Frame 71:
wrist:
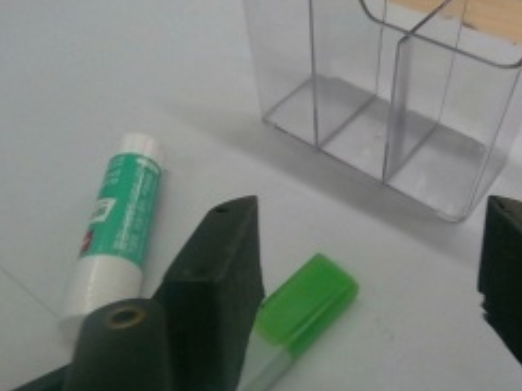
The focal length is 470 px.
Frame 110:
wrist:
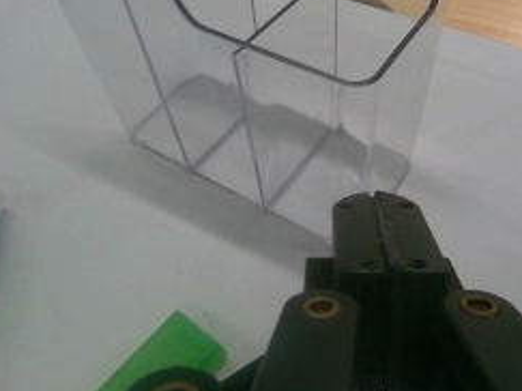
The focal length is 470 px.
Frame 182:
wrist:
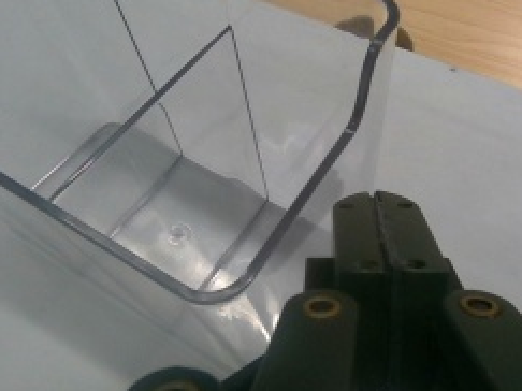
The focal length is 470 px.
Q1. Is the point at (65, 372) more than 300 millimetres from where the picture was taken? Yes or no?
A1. No.

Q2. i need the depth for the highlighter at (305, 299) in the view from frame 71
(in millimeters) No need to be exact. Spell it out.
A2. One hundred seventy-nine millimetres.

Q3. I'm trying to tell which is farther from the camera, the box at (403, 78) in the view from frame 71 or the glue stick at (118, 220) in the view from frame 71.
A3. The glue stick.

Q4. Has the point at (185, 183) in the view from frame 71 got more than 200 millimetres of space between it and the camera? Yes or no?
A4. Yes.

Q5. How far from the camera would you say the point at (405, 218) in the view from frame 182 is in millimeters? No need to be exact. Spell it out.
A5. Ninety-four millimetres.

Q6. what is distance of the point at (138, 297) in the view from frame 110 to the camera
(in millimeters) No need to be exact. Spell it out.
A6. One hundred eighty-six millimetres.

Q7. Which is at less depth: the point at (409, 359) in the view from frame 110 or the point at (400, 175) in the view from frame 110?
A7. The point at (409, 359) in the view from frame 110.

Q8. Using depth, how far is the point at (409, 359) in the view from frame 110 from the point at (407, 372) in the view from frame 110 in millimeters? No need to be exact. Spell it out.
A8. Two millimetres.

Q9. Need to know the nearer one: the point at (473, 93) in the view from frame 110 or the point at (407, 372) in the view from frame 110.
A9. The point at (407, 372) in the view from frame 110.

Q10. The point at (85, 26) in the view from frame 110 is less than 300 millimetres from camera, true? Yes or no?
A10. Yes.

